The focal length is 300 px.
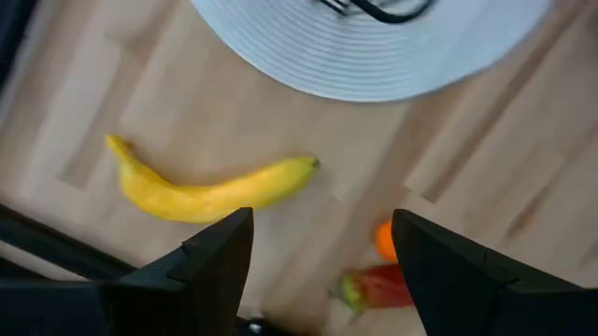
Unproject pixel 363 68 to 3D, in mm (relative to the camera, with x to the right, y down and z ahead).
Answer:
(57, -95, 279)

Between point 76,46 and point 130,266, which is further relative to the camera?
point 130,266

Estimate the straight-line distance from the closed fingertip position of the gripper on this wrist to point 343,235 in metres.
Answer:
0.22

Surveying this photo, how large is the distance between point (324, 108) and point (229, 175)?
0.372 ft

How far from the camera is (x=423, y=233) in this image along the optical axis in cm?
8.4

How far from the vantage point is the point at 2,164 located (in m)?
0.28

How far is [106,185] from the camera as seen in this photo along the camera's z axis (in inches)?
11.58

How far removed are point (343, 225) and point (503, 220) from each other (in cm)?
17.6

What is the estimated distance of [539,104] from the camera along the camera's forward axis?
0.975 ft

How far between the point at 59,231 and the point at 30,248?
2.6 cm

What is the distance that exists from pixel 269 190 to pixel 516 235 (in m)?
0.28

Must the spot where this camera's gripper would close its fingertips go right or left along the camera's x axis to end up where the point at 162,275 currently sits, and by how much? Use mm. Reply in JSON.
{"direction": "left", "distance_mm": 38}

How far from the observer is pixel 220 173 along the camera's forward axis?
0.977 ft

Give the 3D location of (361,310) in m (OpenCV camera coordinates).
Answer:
(0.068, 0.159, 0.343)

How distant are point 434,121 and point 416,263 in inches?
9.49

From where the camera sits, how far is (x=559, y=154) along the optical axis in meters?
0.31

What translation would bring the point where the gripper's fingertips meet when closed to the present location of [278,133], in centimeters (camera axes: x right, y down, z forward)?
(-3.2, -5.5, 18.2)

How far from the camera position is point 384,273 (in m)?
0.32

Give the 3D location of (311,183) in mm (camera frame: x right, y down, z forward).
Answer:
(10, 13, 305)

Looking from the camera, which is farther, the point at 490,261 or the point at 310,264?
the point at 310,264

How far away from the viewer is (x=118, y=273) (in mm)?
304

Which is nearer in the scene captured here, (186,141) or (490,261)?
(490,261)

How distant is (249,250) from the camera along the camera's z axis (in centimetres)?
9.9

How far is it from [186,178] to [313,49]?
0.565 ft

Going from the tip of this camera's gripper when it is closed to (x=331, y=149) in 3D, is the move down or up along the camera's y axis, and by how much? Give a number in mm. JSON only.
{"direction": "up", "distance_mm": 40}

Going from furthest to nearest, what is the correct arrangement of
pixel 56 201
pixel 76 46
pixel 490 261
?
pixel 56 201, pixel 76 46, pixel 490 261

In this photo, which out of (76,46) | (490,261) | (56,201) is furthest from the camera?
(56,201)
